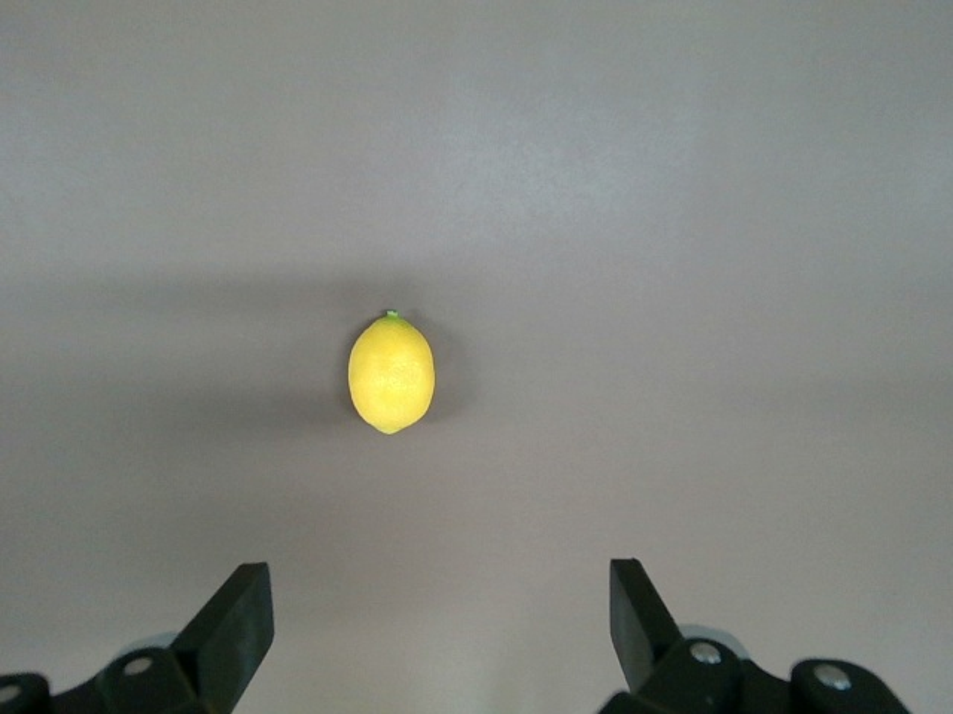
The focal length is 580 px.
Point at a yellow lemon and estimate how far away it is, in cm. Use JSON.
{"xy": [390, 374], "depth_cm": 41.7}
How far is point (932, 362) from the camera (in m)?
0.49
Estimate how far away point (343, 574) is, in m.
0.50
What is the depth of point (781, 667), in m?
0.55
